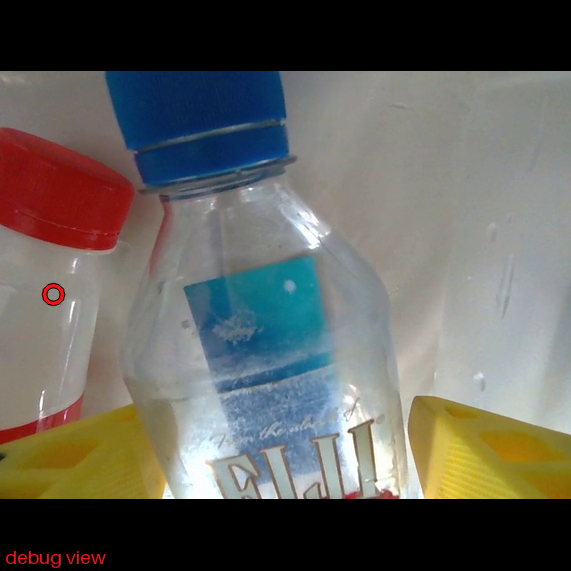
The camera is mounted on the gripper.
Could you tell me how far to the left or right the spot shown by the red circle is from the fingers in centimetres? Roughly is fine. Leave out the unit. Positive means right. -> -5
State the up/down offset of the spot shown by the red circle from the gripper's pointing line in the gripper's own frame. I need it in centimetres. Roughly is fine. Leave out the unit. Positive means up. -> +4
